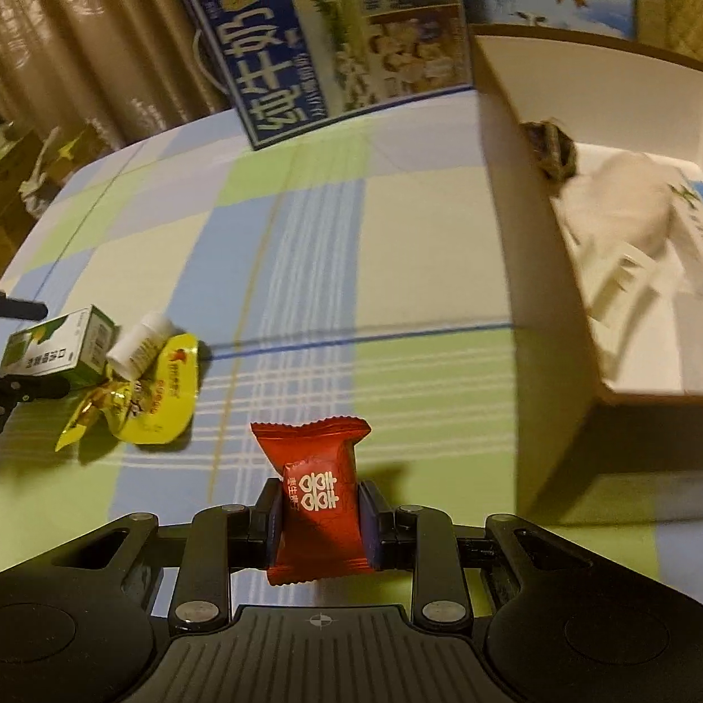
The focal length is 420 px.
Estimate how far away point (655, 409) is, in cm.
6.9
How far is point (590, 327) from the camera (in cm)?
7.7
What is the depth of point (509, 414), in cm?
19.8
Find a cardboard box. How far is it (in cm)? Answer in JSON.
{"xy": [72, 343], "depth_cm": 27.5}
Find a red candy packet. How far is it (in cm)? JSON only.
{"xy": [313, 458], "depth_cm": 14.1}
